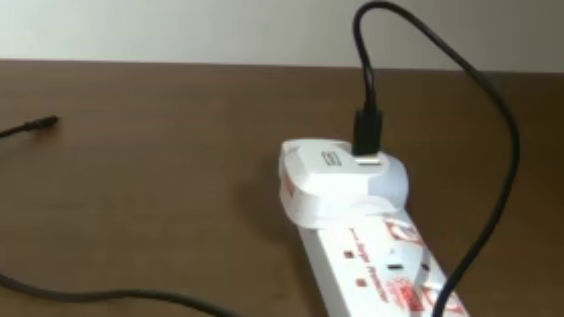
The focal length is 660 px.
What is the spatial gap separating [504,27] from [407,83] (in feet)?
0.396

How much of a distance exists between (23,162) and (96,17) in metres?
0.192

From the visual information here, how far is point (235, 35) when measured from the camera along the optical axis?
61.9cm

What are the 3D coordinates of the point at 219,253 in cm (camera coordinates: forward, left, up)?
(38.7, 3.8, -5.6)

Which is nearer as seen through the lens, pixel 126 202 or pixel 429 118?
pixel 126 202

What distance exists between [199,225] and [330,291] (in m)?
0.100

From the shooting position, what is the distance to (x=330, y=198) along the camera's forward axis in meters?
0.373

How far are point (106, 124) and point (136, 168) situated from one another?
69mm

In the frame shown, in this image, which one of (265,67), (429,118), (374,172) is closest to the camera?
(374,172)

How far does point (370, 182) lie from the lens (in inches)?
14.79

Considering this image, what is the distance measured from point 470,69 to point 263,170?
302 mm

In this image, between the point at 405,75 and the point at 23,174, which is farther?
the point at 405,75

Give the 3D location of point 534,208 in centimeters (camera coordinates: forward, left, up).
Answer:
(48.6, -17.5, -3.5)

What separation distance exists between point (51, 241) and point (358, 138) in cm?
18.9

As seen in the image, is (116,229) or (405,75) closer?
(116,229)

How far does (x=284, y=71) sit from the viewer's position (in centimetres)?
63.5

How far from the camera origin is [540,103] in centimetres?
65.2

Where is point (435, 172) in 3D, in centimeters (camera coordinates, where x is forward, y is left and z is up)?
(51.1, -11.3, -1.0)

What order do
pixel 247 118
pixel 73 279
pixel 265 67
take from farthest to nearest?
pixel 265 67, pixel 247 118, pixel 73 279

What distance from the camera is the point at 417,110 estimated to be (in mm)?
604

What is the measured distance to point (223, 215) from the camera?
422mm

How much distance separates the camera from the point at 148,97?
550 mm

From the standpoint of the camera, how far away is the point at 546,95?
674mm
